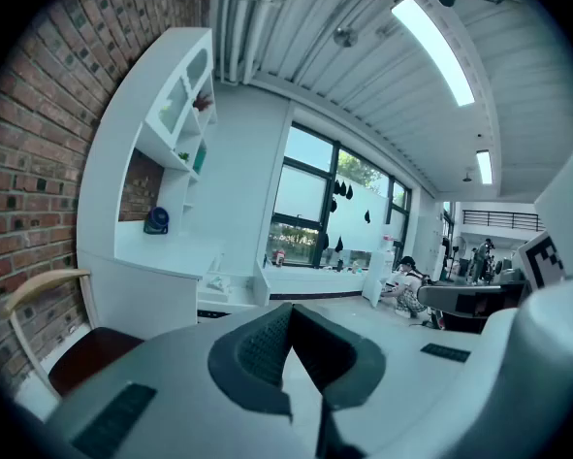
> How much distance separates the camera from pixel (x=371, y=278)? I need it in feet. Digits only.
7.3
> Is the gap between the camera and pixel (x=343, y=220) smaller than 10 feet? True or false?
True
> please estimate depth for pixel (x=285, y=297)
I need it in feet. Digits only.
6.0
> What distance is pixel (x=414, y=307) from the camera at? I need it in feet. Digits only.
5.2
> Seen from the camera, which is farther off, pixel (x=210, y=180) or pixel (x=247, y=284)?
pixel (x=210, y=180)
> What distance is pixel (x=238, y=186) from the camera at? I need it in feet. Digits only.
5.0
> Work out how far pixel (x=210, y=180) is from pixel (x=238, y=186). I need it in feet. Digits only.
1.0
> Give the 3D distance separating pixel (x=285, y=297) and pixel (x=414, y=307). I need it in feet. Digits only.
6.4
